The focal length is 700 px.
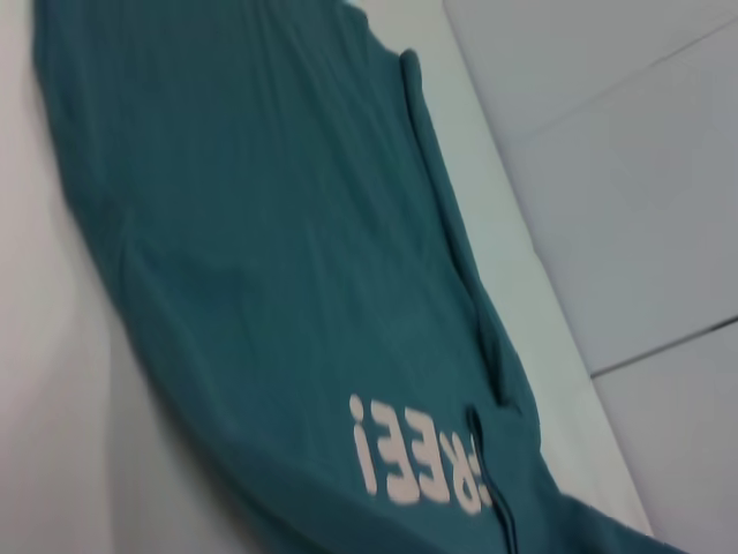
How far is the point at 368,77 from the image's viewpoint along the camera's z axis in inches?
26.00

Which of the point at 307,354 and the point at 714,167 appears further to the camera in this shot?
the point at 714,167

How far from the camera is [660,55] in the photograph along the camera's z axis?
101.8 centimetres

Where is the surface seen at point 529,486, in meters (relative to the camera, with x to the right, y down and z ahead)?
(0.124, 0.151, 0.521)

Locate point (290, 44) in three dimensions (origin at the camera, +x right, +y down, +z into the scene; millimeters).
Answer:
(-53, -176, 523)

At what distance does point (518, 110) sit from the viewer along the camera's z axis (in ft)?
3.67

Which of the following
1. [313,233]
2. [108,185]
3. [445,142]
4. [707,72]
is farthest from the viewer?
[707,72]

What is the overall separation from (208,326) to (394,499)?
138 millimetres

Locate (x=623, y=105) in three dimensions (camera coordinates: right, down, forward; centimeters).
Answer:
(37.9, -25.5, 102.7)

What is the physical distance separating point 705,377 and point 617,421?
0.12 meters

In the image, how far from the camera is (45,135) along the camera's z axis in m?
0.27

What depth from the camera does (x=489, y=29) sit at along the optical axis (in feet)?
3.88

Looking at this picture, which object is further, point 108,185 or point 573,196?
point 573,196

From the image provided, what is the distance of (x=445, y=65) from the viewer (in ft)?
3.41

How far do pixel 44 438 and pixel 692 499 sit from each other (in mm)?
819

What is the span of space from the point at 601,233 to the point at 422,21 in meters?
0.40

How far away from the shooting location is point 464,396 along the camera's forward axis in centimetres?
50.6

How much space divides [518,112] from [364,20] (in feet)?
1.48

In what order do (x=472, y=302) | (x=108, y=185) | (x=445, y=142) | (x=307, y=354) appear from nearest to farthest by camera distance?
(x=108, y=185)
(x=307, y=354)
(x=472, y=302)
(x=445, y=142)

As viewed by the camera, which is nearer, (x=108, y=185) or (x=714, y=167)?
(x=108, y=185)

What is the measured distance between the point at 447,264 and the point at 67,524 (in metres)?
0.45

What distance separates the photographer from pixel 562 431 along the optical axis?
2.306 feet

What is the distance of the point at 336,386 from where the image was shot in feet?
1.18
